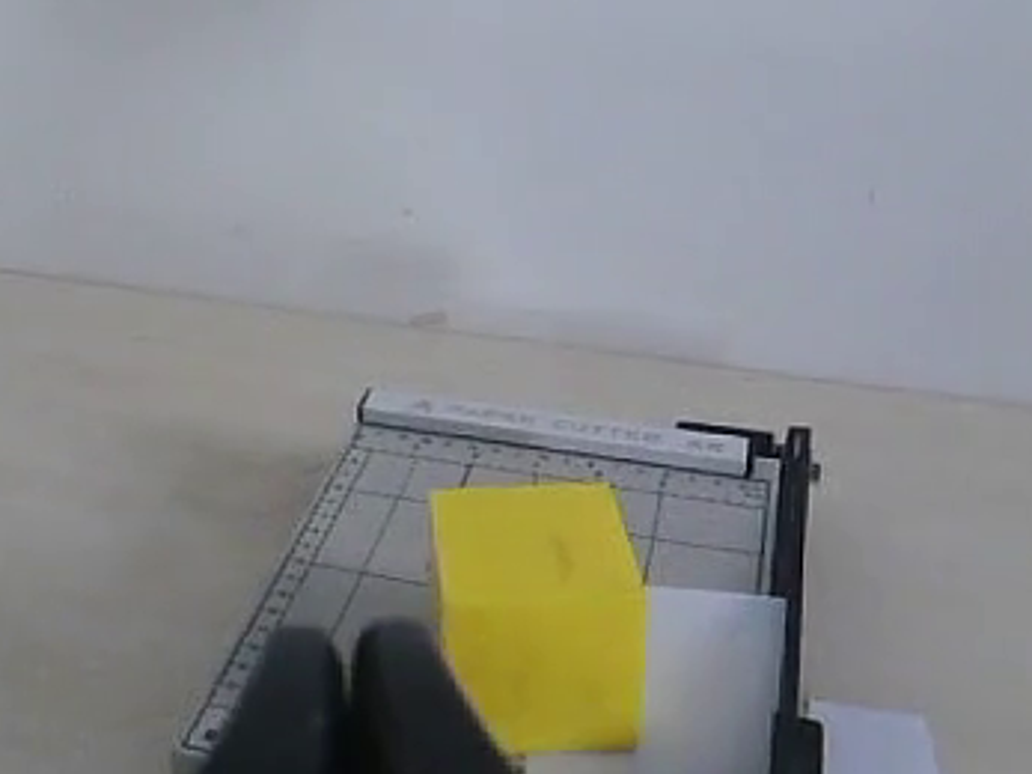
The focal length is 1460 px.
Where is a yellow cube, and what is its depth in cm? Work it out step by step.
Location: (533, 564)
Edges: (536, 485), (548, 747)
Apparent size = sqrt((548 - 536)^2 + (747 - 485)^2) = 262 px
Actual size: about 8.2 cm
Distance = focal length * actual size / apparent size = 1460 * 8.2 / 262 = 45.7 cm
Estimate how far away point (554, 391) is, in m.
0.736
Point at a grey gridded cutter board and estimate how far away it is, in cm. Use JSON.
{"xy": [694, 489], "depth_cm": 59.0}
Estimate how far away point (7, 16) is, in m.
0.782
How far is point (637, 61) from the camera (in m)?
0.685
